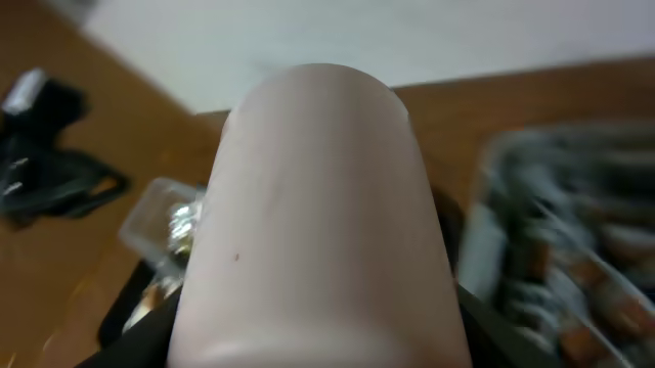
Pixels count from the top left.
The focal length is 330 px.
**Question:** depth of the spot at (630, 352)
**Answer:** 0.224 m.

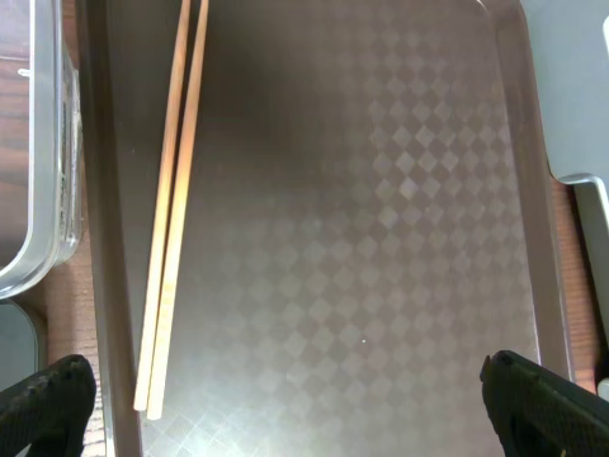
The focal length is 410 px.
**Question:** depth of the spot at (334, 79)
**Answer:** 0.268 m.

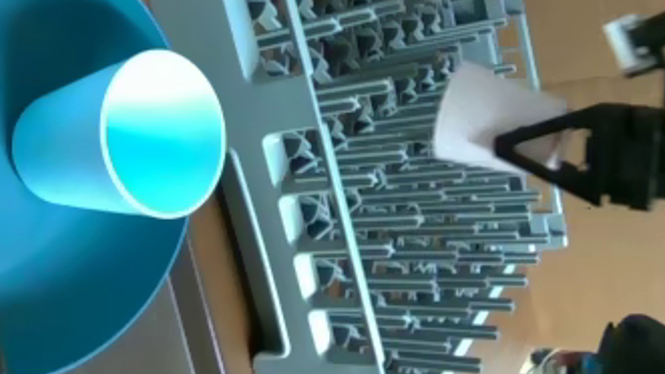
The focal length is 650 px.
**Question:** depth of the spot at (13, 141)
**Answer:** 0.313 m.

